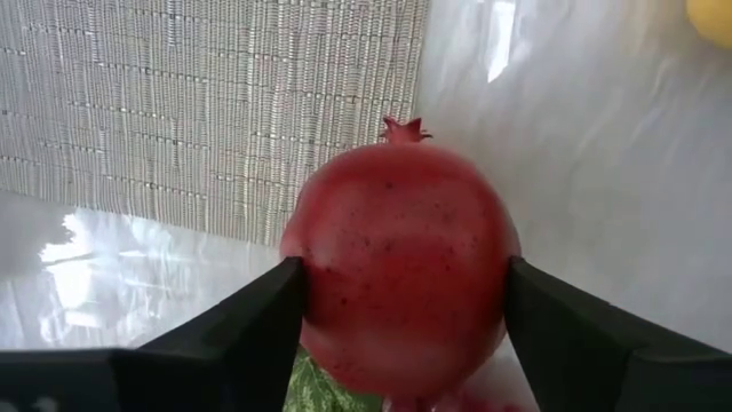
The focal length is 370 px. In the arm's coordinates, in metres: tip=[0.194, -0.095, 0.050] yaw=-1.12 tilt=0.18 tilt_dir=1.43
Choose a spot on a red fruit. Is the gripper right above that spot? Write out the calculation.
Red fruit: at (400, 235)
Going straight down, the gripper lands at: (403, 274)
Offset right in the picture ≈ 0.000 m
Offset up in the picture ≈ 0.017 m
Picture right, in the arm's axes = (cos(yaw), sin(yaw)) = (cos(-1.12), sin(-1.12)) = (0.436, -0.900)
Picture up, in the arm's axes = (-sin(yaw), cos(yaw)) = (0.900, 0.436)
Move = offset right × picture right + offset up × picture up = 0.000 × (0.436, -0.900) + 0.017 × (0.900, 0.436) = (0.015, 0.007) m
New position = tip + move = (0.194, -0.095) + (0.015, 0.007) = (0.209, -0.088) m
Length of the move = √(0.015² + 0.007²) = 0.017 m
Lined up (within 0.02 m)? 0.017 < 0.02, so yes
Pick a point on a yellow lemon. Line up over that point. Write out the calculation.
Yellow lemon: at (713, 29)
Going straight down, the gripper lands at: (403, 274)
Offset right in the picture ≈ 0.088 m
Offset up in the picture ≈ 0.070 m
Picture right, in the arm's axes = (cos(yaw), sin(yaw)) = (cos(-1.12), sin(-1.12)) = (0.436, -0.900)
Picture up, in the arm's axes = (-sin(yaw), cos(yaw)) = (0.900, 0.436)
Move = offset right × picture right + offset up × picture up = 0.088 × (0.436, -0.900) + 0.070 × (0.900, 0.436) = (0.101, -0.049) m
New position = tip + move = (0.194, -0.095) + (0.101, -0.049) = (0.295, -0.144) m
Length of the move = √(0.101² + (-0.049)²) = 0.112 m
Lined up already (within 0.02 m)? 0.112 ≥ 0.02, so no
